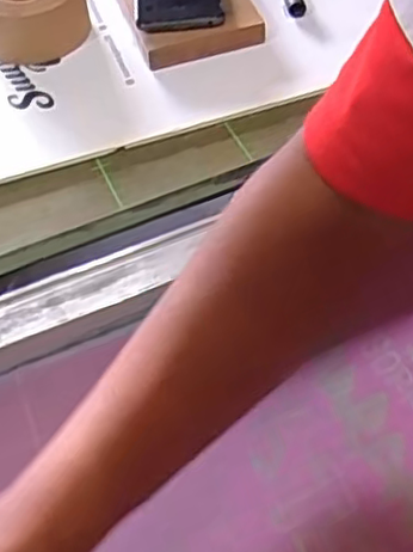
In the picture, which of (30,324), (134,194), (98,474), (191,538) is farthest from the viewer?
(134,194)

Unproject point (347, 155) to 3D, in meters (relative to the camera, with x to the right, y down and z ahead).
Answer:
(0.065, -0.055, 0.347)

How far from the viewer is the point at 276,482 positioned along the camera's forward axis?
0.41 metres

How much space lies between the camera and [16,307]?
0.45 m

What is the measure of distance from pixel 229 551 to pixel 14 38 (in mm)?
422

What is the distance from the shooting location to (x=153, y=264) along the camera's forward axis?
0.47 meters

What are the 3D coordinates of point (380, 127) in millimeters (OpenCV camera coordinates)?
(76, -65, 330)

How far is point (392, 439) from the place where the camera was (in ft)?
1.39

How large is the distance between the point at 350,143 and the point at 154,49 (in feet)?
0.97

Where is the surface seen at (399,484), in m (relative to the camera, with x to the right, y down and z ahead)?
(0.099, 0.106, 0.408)

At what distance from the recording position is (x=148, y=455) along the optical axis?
34.2 cm

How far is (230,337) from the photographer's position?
0.34 metres

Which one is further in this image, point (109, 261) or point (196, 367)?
point (109, 261)

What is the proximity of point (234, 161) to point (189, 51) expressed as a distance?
0.12 meters

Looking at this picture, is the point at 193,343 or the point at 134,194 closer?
the point at 193,343

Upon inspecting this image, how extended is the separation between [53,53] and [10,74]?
0.04 meters

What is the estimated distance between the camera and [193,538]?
39.0cm

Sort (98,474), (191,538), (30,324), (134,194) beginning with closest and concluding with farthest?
(98,474), (191,538), (30,324), (134,194)

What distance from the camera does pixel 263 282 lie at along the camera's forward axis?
0.35 metres

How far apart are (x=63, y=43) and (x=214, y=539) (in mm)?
420

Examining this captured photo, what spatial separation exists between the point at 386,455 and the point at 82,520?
0.563ft

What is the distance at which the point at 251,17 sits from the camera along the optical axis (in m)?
0.60

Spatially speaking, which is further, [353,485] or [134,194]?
[134,194]
